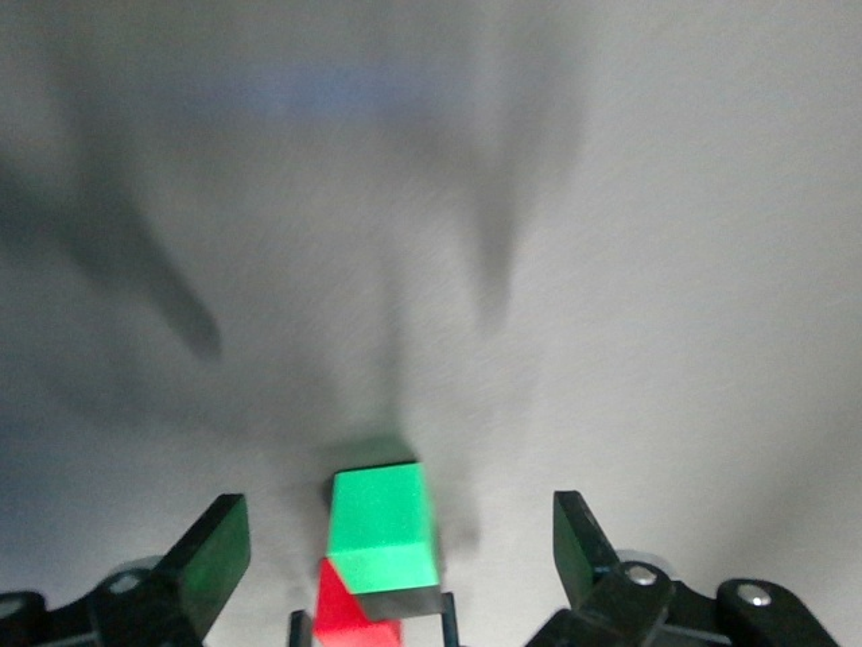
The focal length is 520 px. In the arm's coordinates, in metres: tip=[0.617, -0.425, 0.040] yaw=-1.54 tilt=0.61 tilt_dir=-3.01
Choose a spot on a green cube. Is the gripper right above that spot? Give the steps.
Green cube: pixel (384, 527)
Going straight down, the gripper lands at: (398, 418)
Error right in the image ≈ -0.007 m
Error up in the image ≈ -0.022 m
Image right, in the arm's axes = (cos(yaw), sin(yaw)) = (cos(-1.54), sin(-1.54)) = (0.031, -1.000)
Image up, in the arm's axes = (-sin(yaw), cos(yaw)) = (1.000, 0.031)
Move = error right × image right + error up × image up = -0.007 × (0.031, -1.000) + (-0.022) × (1.000, 0.031) = (-0.022, 0.006) m
Target = tip + move = (0.617, -0.425) + (-0.022, 0.006) = (0.595, -0.419) m
Length of the move = √((-0.022)² + 0.006²) = 0.023 m
Lined up (within 0.02 m)? 0.023 ≥ 0.02, so no
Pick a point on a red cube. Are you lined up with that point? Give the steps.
Red cube: pixel (353, 613)
Going straight down, the gripper lands at: (398, 418)
Error right in the image ≈ -0.026 m
Error up in the image ≈ -0.086 m
Image right, in the arm's axes = (cos(yaw), sin(yaw)) = (cos(-1.54), sin(-1.54)) = (0.031, -1.000)
Image up, in the arm's axes = (-sin(yaw), cos(yaw)) = (1.000, 0.031)
Move = error right × image right + error up × image up = -0.026 × (0.031, -1.000) + (-0.086) × (1.000, 0.031) = (-0.087, 0.023) m
Target = tip + move = (0.617, -0.425) + (-0.087, 0.023) = (0.530, -0.402) m
Length of the move = √((-0.087)² + 0.023²) = 0.090 m
Lined up (within 0.02 m)? 0.090 ≥ 0.02, so no
